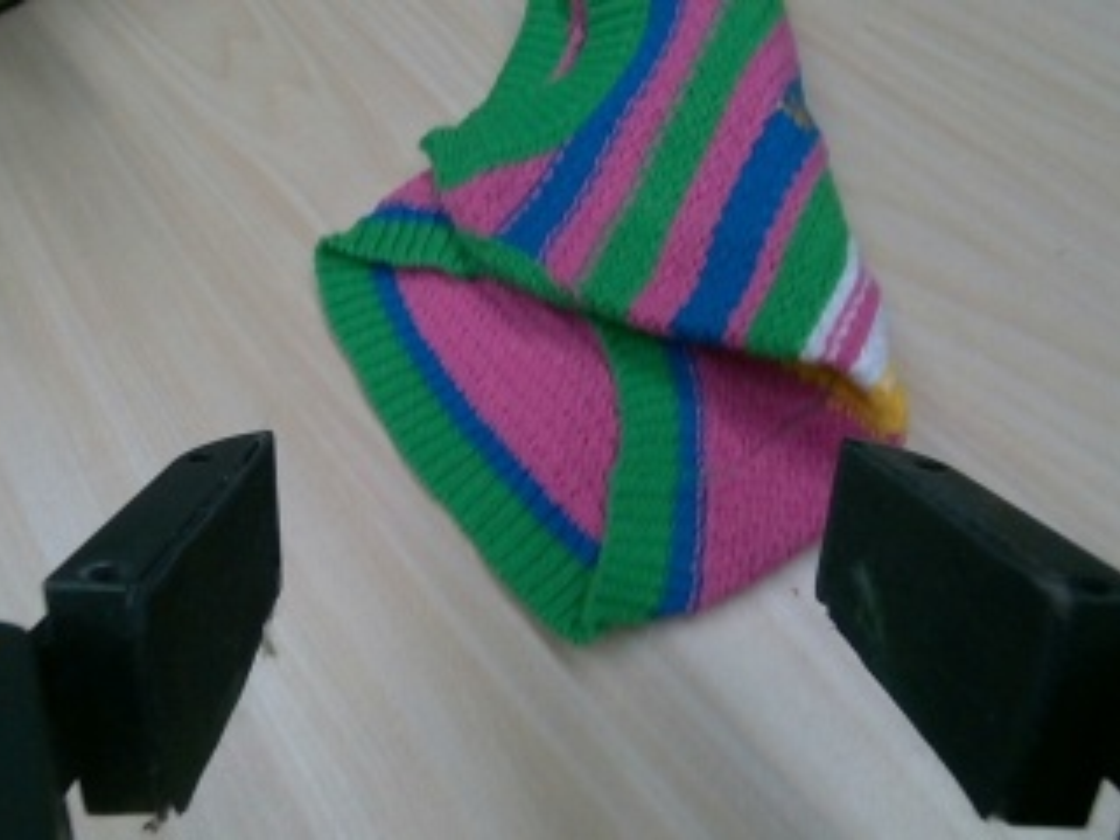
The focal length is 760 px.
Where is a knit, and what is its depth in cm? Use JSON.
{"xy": [603, 299], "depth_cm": 20.3}
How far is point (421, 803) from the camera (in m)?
0.174
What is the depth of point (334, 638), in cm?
19.3
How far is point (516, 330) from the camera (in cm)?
22.3
